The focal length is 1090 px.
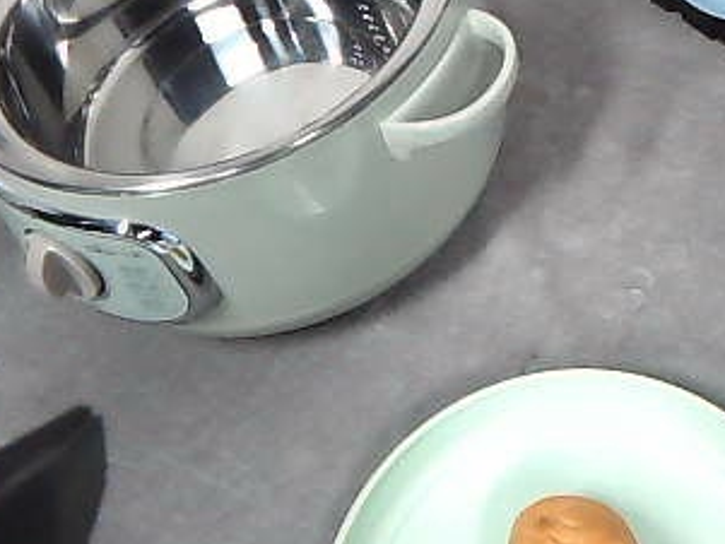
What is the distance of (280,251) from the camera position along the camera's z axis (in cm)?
46.0

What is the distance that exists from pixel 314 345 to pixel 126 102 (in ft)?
0.530

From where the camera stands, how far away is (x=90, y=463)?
11.9 centimetres

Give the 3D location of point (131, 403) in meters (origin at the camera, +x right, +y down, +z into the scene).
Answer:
(-0.108, 0.061, 0.542)

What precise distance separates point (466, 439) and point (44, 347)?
23.0cm

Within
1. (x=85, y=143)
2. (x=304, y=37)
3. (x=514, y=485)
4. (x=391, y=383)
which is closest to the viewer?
(x=514, y=485)

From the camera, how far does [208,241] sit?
0.450 m

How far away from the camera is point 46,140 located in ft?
1.674

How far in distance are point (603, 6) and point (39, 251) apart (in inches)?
13.08

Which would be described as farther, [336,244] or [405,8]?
[405,8]

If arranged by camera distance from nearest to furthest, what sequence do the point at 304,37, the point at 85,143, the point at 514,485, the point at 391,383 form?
1. the point at 514,485
2. the point at 391,383
3. the point at 85,143
4. the point at 304,37

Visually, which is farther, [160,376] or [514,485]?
[160,376]

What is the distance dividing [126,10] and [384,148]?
199 millimetres

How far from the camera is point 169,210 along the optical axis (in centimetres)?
43.7

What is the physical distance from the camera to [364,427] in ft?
1.649

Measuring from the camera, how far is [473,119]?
0.430 m

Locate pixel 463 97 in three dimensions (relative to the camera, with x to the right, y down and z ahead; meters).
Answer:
(0.043, -0.074, 0.458)

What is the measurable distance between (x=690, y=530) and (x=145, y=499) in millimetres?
239

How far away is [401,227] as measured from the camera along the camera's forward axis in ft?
1.574

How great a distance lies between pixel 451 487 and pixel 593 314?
10.6cm

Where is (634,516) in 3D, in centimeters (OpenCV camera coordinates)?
(11.0, 9.8, 44.0)

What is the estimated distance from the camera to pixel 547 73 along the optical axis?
58.7 centimetres

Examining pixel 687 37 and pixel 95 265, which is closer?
pixel 95 265
